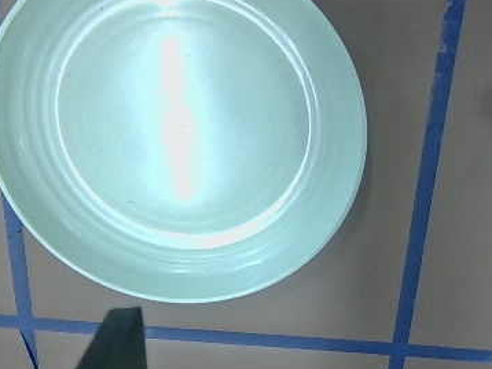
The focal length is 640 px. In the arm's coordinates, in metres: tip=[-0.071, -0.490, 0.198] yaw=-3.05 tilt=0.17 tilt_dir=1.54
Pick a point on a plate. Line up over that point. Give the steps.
Plate: pixel (176, 128)
Spot straight below the gripper: (326, 108)
Gap right in the image: about -0.080 m
Gap up in the image: about -0.013 m
Image right, in the arm's axes = (cos(yaw), sin(yaw)) = (cos(-3.05), sin(-3.05)) = (-0.996, -0.091)
Image up, in the arm's axes = (-sin(yaw), cos(yaw)) = (0.091, -0.996)
Move = gap right * image right + gap up * image up = -0.080 * (-0.996, -0.091) + (-0.013) * (0.091, -0.996) = (0.078, 0.020) m
New position = tip + move = (-0.071, -0.490) + (0.078, 0.020) = (0.007, -0.470) m
Length of the move = sqrt(0.078^2 + 0.020^2) = 0.081 m
Lined up already (within 0.02 m)? 0.081 >= 0.02, so no
